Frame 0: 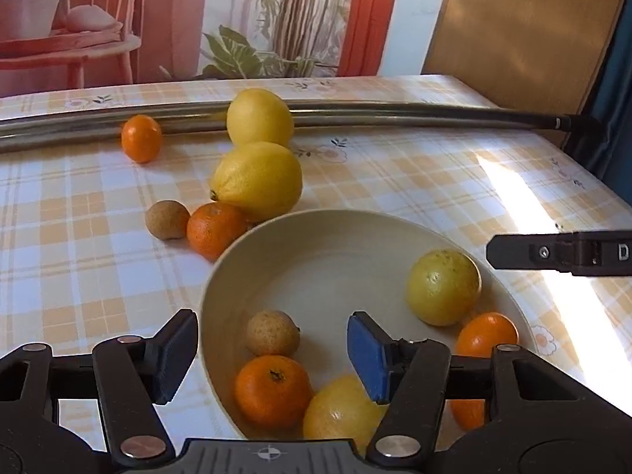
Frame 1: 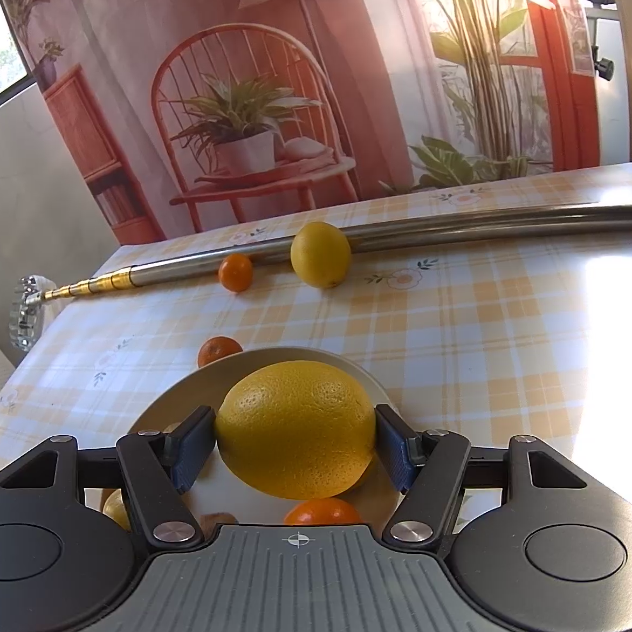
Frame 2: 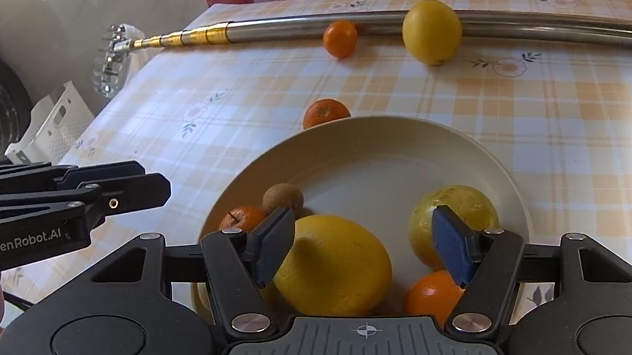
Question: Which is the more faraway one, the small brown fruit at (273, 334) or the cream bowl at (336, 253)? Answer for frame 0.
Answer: the cream bowl

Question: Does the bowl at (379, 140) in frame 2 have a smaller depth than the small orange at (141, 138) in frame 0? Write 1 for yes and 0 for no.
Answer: 1

